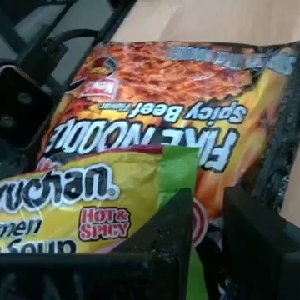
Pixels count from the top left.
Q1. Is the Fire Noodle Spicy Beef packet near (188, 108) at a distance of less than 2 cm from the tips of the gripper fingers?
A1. No.

